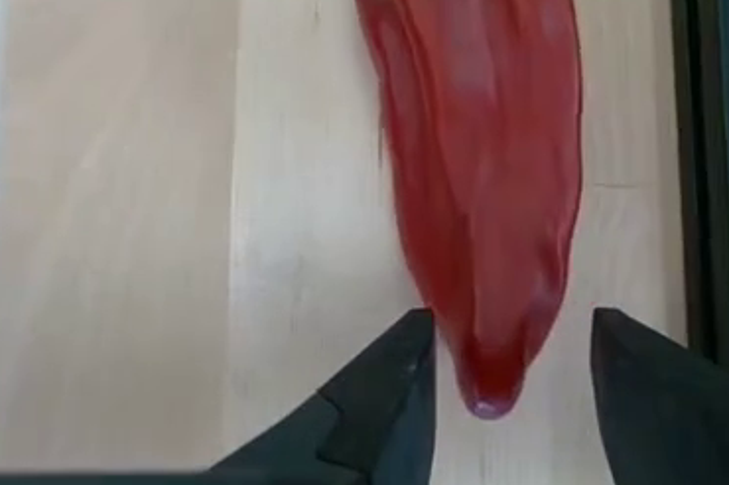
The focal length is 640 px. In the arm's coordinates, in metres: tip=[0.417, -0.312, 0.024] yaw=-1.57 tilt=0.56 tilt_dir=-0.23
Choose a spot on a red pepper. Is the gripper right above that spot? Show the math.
Red pepper: pixel (477, 150)
Spot straight below the gripper: (497, 356)
Offset right in the image: about -0.004 m
Offset up in the image: about 0.037 m
Image right, in the arm's axes = (cos(yaw), sin(yaw)) = (cos(-1.57), sin(-1.57)) = (0.001, -1.000)
Image up, in the arm's axes = (-sin(yaw), cos(yaw)) = (1.000, 0.001)
Move = offset right * image right + offset up * image up = -0.004 * (0.001, -1.000) + 0.037 * (1.000, 0.001) = (0.037, 0.004) m
Target = tip + move = (0.417, -0.312) + (0.037, 0.004) = (0.454, -0.308) m
Distance to move = sqrt(0.037^2 + 0.004^2) = 0.037 m
Lined up (within 0.02 m)? 0.037 >= 0.02, so no
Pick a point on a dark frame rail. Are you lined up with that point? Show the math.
Dark frame rail: pixel (728, 129)
Spot straight below the gripper: (497, 356)
Offset right in the image: about 0.052 m
Offset up in the image: about 0.048 m
Image right, in the arm's axes = (cos(yaw), sin(yaw)) = (cos(-1.57), sin(-1.57)) = (0.001, -1.000)
Image up, in the arm's axes = (-sin(yaw), cos(yaw)) = (1.000, 0.001)
Move = offset right * image right + offset up * image up = 0.052 * (0.001, -1.000) + 0.048 * (1.000, 0.001) = (0.048, -0.052) m
Target = tip + move = (0.417, -0.312) + (0.048, -0.052) = (0.465, -0.364) m
Distance to move = sqrt(0.048^2 + (-0.052)^2) = 0.071 m
Lined up (within 0.02 m)? 0.071 >= 0.02, so no
